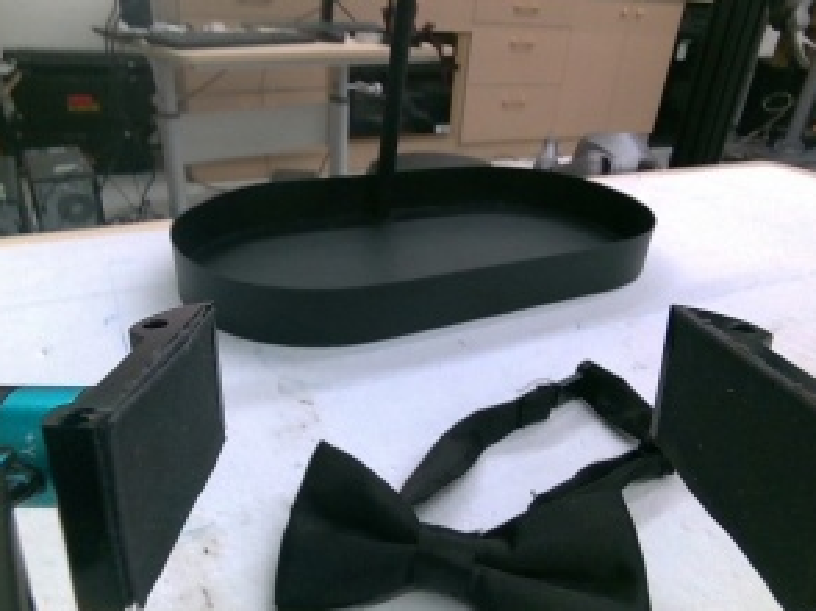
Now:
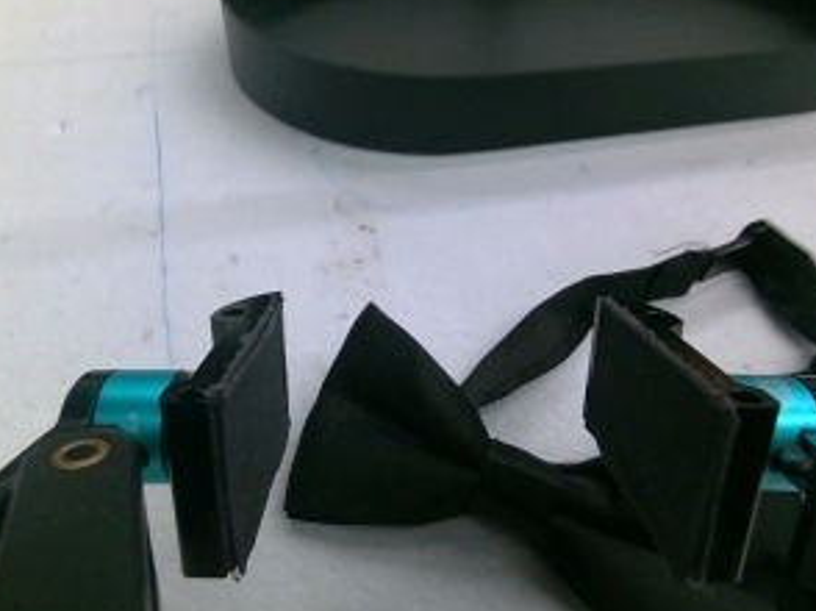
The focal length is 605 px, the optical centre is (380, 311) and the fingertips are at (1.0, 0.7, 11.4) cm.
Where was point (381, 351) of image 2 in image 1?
[333, 472]
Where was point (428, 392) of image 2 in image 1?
[372, 493]
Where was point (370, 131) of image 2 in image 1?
[297, 332]
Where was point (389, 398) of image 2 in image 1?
[344, 505]
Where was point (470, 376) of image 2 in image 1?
[402, 488]
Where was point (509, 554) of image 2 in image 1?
out of view
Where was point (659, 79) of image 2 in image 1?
[503, 276]
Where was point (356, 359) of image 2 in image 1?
[315, 484]
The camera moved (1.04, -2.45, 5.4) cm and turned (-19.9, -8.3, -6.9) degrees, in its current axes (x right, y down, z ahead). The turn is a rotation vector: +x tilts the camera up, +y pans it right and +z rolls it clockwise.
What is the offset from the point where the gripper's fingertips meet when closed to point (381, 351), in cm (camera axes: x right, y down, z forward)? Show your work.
Match in image 1: (333, 472)
Lens distortion: small
Without the rotation = (333, 472) rotated by (19.9, 8.3, 6.9) degrees = (416, 257)
Disparity in y = 257 − 351 = -94 px
Pixels from centre = 257 − 311 = -54 px
Depth = (focal length × move down − pixels from centre × move ahead) / disparity = (605 × (-2.45) − (-54) × 5.4) / (-94) = (-1482.25 − (-291.6)) / (-94) = -1190.65 / (-94) = 12.7 cm
Right of the camera = (x − centre x) × depth / focal length = (381 − 380) × 12.7 / 605 = 0.0 cm
Down from the camera = (y − centre y) × depth / focal length = (351 − 311) × 12.7 / 605 = 0.8 cm
From the fingertips = (right, down, depth) − fingertips = (0.0, 0.8, 12.7) − (1.0, 0.7, 11.4) = (-1.0, 0.1, 1.3) cm
Would closing now pinch that exact spot? maybe
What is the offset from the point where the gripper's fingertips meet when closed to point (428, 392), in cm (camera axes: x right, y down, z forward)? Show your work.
Match in image 1: (372, 493)
Lens distortion: small
Without the rotation = (372, 493) rotated by (19.9, 8.3, 6.9) degrees = (451, 281)
Disparity in y = 281 − 392 = -111 px
Pixels from centre = 281 − 311 = -30 px
Depth = (focal length × move down − pixels from centre × move ahead) / disparity = (605 × (-2.45) − (-30) × 5.4) / (-111) = (-1482.25 − (-162)) / (-111) = -1320.25 / (-111) = 11.9 cm
Right of the camera = (x − centre x) × depth / focal length = (428 − 380) × 11.9 / 605 = 0.9 cm
Down from the camera = (y − centre y) × depth / focal length = (392 − 311) × 11.9 / 605 = 1.6 cm
From the fingertips = (right, down, depth) − fingertips = (0.9, 1.6, 11.9) − (1.0, 0.7, 11.4) = (-0.1, 0.9, 0.5) cm
Would closing now pinch that exact spot? yes
